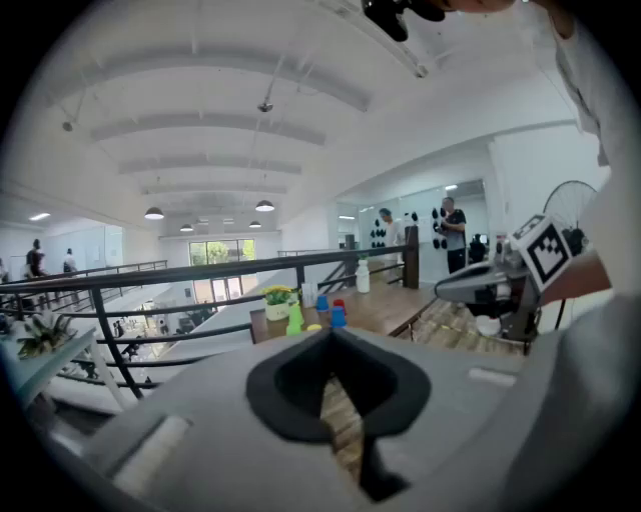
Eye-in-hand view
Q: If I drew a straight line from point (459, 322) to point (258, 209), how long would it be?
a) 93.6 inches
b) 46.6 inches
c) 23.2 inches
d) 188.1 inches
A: d
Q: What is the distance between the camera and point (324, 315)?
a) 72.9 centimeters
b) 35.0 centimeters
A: a
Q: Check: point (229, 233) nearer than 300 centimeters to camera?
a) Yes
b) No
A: b
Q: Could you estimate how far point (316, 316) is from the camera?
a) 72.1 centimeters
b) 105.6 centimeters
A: a
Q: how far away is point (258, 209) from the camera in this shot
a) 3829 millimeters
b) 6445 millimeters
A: a
